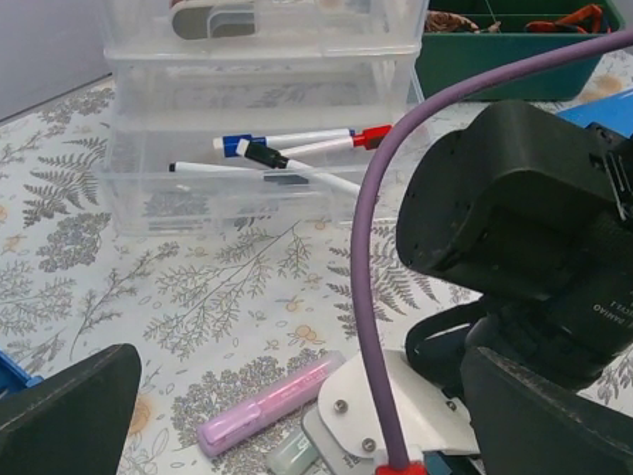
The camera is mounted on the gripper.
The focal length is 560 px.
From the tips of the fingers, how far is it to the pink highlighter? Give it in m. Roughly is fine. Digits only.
0.25
